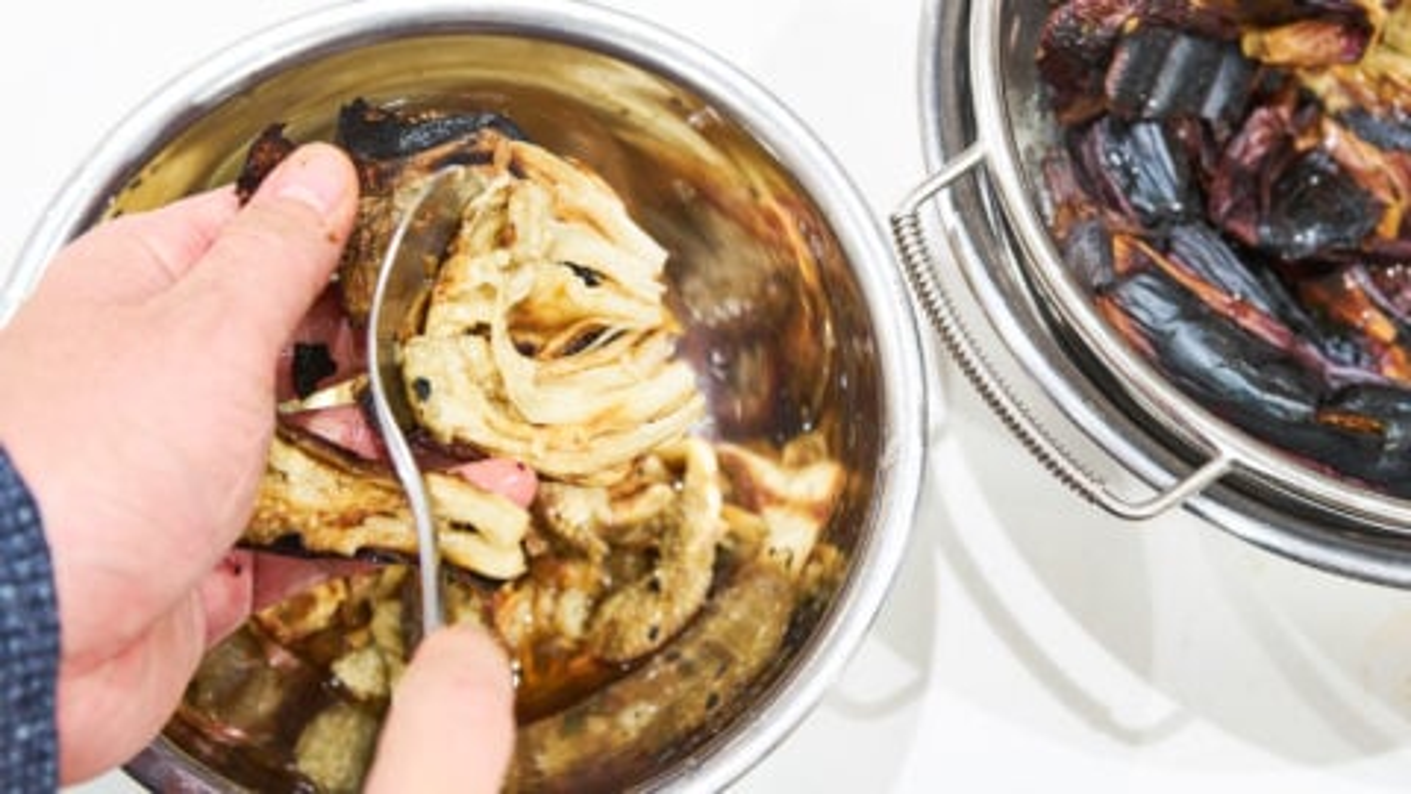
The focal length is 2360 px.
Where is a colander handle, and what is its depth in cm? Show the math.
Location: (997, 383)
Edge pixels: (895, 213), (1142, 519)
Size in the image = √((1142 - 895)² + (519 - 213)²) = 393 px
Physical size ≈ 10.1 cm
Distance from the camera = focal length × physical size / size in the image = 2360 × 10.1 / 393 = 60.7 cm
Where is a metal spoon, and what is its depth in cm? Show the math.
Location: (386, 357)
Edge pixels: (427, 633), (433, 174)
Size in the image = √((433 - 427)² + (633 - 174)²) = 459 px
Physical size ≈ 12.6 cm
Distance from the camera = focal length × physical size / size in the image = 2360 × 12.6 / 459 = 64.8 cm
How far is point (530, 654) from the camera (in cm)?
68.0
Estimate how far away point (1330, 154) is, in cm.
65.9
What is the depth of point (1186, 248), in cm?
66.3
